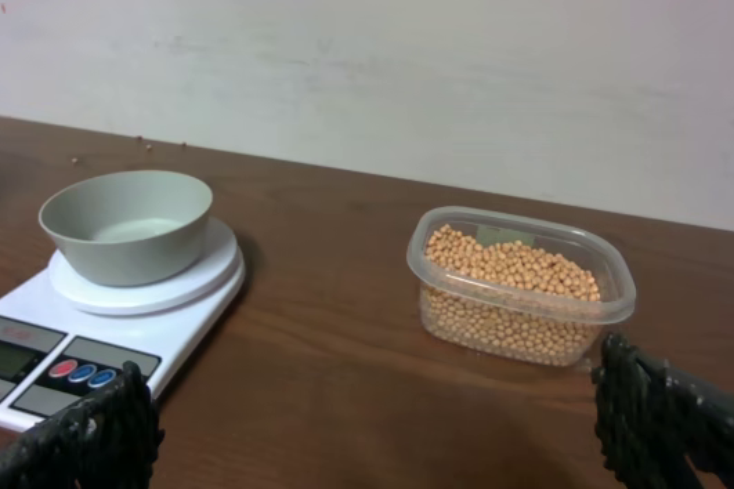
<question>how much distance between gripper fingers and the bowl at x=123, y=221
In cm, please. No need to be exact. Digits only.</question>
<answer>36</answer>
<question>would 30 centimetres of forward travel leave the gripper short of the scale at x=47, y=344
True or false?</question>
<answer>false</answer>
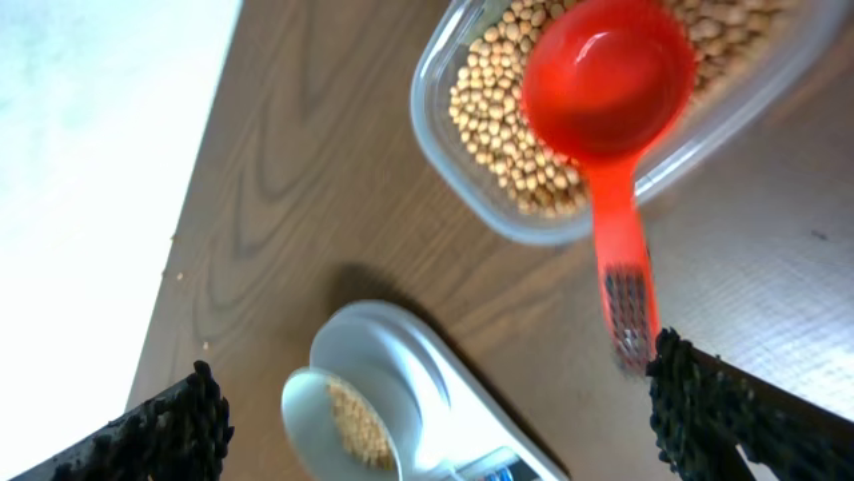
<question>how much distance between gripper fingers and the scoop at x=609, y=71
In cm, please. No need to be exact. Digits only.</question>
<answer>15</answer>
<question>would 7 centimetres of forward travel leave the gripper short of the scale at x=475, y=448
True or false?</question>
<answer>true</answer>
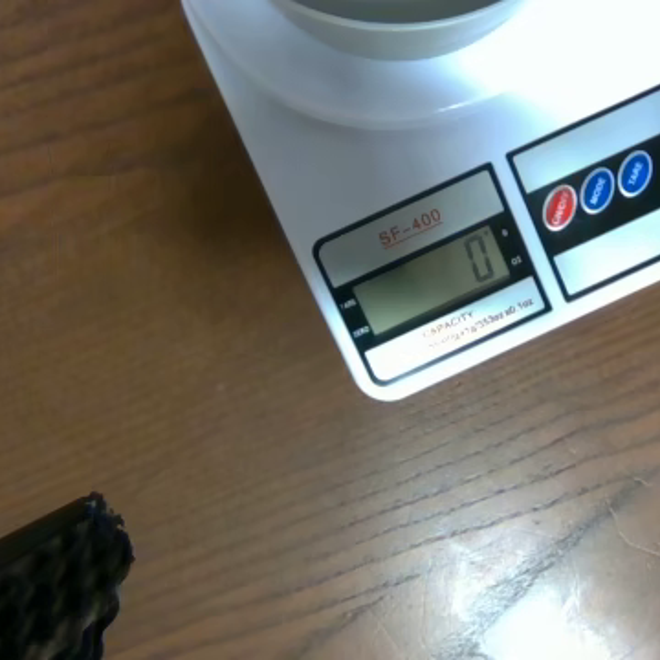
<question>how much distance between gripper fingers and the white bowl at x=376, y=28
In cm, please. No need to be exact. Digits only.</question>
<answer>11</answer>
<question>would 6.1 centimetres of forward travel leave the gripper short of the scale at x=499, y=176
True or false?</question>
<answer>true</answer>
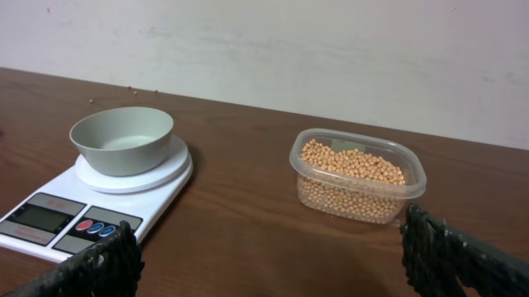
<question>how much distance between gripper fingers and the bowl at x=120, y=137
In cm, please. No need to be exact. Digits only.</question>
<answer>36</answer>
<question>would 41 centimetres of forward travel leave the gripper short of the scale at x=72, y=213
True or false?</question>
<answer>false</answer>
